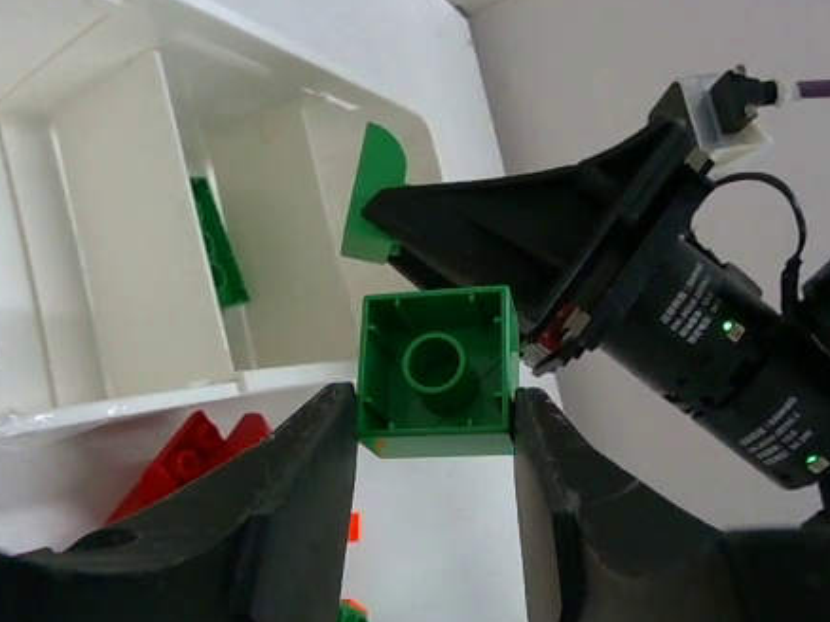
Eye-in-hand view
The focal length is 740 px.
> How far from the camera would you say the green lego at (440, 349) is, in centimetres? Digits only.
15.7
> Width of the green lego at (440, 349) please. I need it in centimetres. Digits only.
3.3
